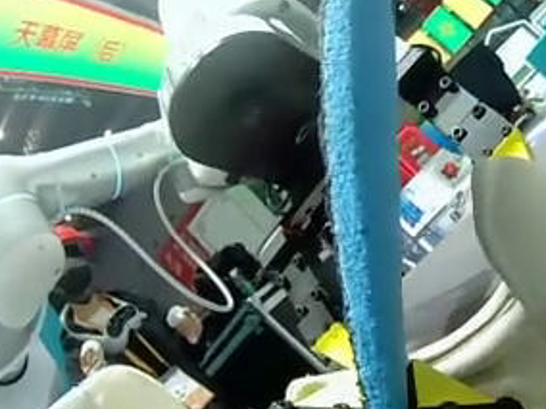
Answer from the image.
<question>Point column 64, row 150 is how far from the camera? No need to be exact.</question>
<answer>0.56 m</answer>
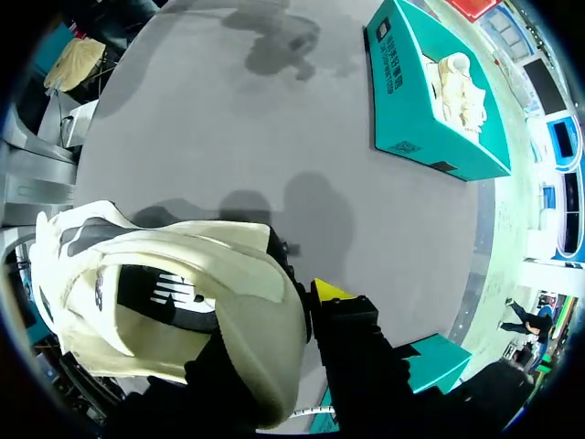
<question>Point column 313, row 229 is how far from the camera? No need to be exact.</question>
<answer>0.28 m</answer>
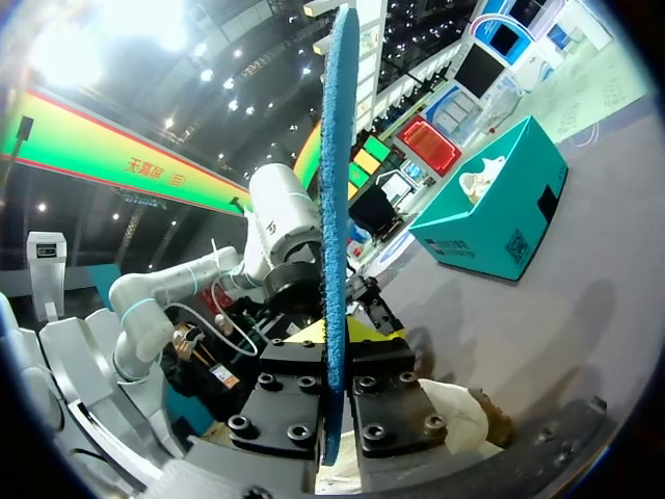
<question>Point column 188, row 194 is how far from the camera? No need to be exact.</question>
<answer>5.25 m</answer>
